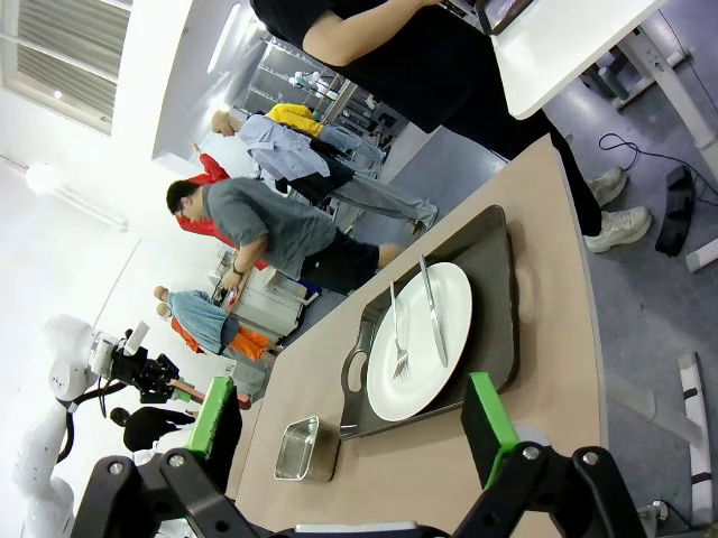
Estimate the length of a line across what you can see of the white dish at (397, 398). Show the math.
Physical size ≈ 25.2 cm
Opposite edges: (382, 417), (457, 267)
Apparent size = √((457 − 382)² + (417 − 267)²) = 168 px
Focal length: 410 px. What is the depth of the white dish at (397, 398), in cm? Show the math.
Distance = focal length × physical size / apparent size = 410 × 25.2 / 168 = 61.5 cm
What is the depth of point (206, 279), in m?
5.293
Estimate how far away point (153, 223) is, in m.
4.929
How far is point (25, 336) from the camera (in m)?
3.448
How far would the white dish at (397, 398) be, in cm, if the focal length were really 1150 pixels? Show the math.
Distance = focal length × physical size / apparent size = 1150 × 25.2 / 168 = 172.5 cm
